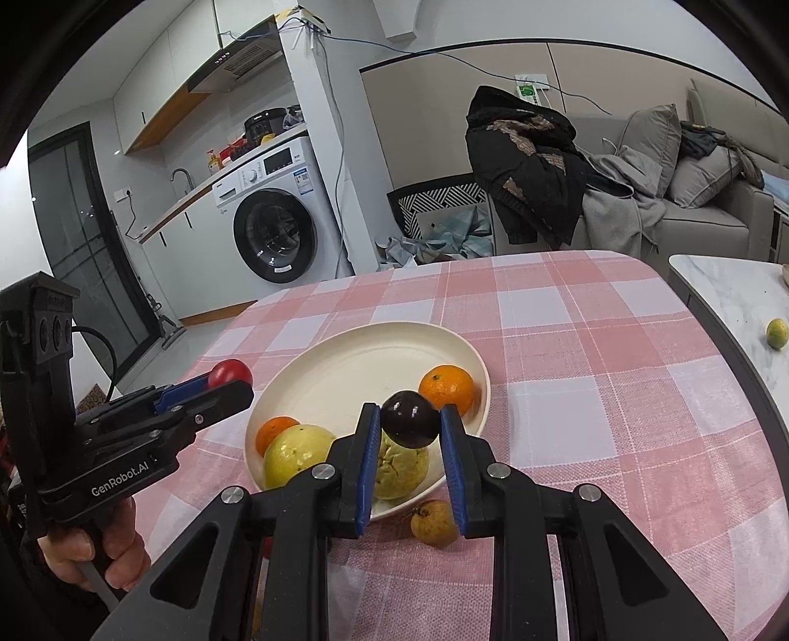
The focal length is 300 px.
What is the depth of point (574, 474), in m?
0.152
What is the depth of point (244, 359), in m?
0.372
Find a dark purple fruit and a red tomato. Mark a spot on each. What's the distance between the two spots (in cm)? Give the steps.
Dark purple fruit: at (411, 418), depth ≈ 11.5 cm
Red tomato: at (231, 373), depth ≈ 16.1 cm
Difference across the image ≈ 11.0 cm
Depth difference = 16.1 - 11.5 = 4.6 cm
Total distance = sqrt(difference across the image^2 + depth difference^2) = sqrt(11.0^2 + 4.6^2) = 11.9 cm
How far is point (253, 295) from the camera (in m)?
1.655
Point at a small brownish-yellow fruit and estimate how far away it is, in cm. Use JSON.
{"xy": [434, 523], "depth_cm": 13.2}
